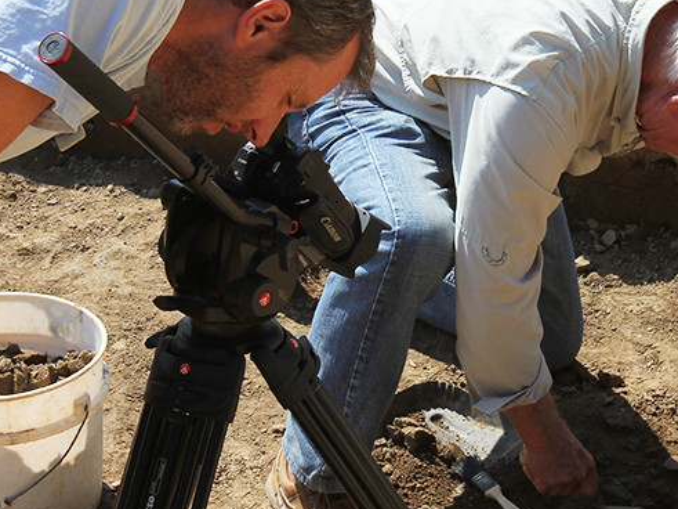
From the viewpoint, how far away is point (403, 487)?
2903 millimetres

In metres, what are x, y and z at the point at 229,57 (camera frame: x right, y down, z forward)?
(-0.14, -0.26, 1.65)

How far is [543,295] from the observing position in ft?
9.93

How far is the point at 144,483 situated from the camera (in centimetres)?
179

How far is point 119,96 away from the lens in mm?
1382

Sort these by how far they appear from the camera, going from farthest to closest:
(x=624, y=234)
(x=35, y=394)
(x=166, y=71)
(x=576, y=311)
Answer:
(x=624, y=234) > (x=576, y=311) > (x=35, y=394) > (x=166, y=71)

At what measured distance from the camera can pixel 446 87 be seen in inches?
101

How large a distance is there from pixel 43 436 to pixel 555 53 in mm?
1248

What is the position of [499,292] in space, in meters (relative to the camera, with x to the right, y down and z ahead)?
(0.31, 0.07, 2.38)

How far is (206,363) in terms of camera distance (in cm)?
175

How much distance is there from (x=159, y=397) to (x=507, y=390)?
93cm

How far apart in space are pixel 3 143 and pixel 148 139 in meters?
0.17

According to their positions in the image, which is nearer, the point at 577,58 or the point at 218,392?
the point at 218,392

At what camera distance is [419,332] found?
3.46m

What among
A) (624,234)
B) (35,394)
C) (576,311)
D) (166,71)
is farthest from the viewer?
(624,234)

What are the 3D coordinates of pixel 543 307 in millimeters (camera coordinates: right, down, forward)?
(518, 135, 3064)

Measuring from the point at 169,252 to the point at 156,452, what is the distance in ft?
1.01

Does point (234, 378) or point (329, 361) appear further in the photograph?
point (329, 361)

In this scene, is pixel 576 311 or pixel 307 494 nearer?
pixel 307 494

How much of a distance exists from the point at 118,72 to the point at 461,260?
1.00 meters

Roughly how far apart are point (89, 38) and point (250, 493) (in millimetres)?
1633

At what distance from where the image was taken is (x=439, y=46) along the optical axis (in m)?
2.57

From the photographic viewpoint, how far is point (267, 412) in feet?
10.3
